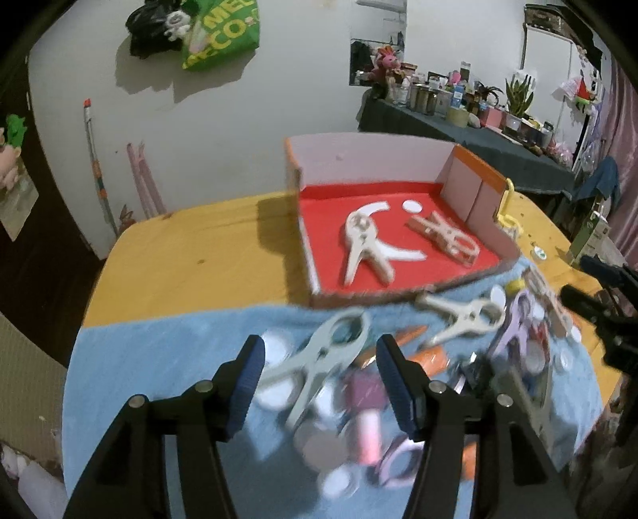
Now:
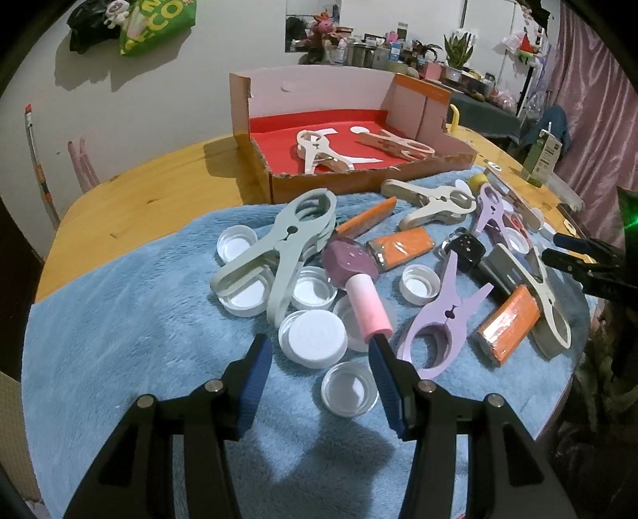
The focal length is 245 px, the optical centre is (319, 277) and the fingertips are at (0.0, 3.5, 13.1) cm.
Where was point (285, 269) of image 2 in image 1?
[310, 390]
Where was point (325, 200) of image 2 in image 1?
[358, 324]
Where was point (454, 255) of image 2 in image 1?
[462, 380]
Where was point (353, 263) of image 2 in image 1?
[366, 398]
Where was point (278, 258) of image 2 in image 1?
[307, 376]
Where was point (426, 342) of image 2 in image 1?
[410, 455]
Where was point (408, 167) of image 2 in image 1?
[444, 283]
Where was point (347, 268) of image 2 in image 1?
[359, 404]
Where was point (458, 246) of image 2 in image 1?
[469, 371]
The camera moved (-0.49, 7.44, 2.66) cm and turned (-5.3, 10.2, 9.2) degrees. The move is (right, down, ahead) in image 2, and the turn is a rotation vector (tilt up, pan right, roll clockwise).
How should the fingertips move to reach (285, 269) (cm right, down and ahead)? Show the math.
Match in image 1: (310, 390)
Lens distortion: too large to triangulate
Estimated depth ~ 14.4 cm
Right of the camera = (x - centre x) * depth / focal length = (285 - 319) * 14.4 / 245 = -2.0 cm
Down from the camera = (y - centre y) * depth / focal length = (269 - 277) * 14.4 / 245 = -0.5 cm
From the fingertips = (right, down, depth) - fingertips = (-2.0, -0.5, 14.4) - (0.0, 3.5, 13.1) = (-2.0, -4.0, 1.3) cm
Would closing now pinch that exact spot? no
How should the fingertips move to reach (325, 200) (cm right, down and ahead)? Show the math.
Match in image 1: (358, 324)
Lens distortion: small
Without the rotation = (358, 324) rotated by (5.3, -10.2, -9.2) degrees = (319, 297)
Shift in y = 297 - 200 = 97 px
Pixels from centre = 297 - 277 = 20 px
Depth = (focal length * move down - pixels from centre * move ahead) / shift = (245 * 7.44 - 20 * 2.66) / 97 = (1822.8 - 53.2) / 97 = 1769.6 / 97 = 18.2 cm
Right of the camera ~ 0.5 cm
Down from the camera ~ -5.9 cm
From the fingertips = (right, down, depth) - fingertips = (0.5, -5.9, 18.2) - (0.0, 3.5, 13.1) = (0.5, -9.4, 5.1) cm
Would closing now pinch that exact spot? no
